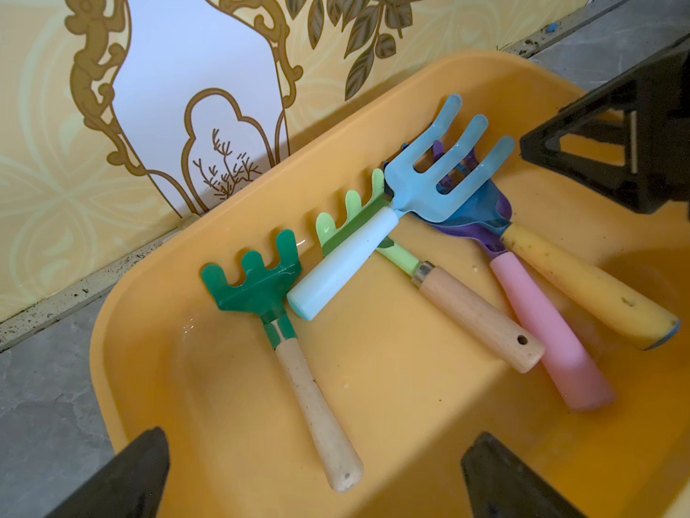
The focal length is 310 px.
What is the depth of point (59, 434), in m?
0.225
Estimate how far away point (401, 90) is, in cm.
23.2
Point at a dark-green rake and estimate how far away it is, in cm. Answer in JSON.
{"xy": [257, 286], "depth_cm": 24.0}
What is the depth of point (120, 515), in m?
0.077
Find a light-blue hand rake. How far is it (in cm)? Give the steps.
Pixel: (423, 195)
Opposite edges: (306, 319), (486, 119)
Size in the image = √((486 - 306)² + (319 - 119)²) = 269 px
True size ≈ 20.5 cm
Depth = focal length · true size / size in the image = 310 · 20.5 / 269 = 23.6 cm
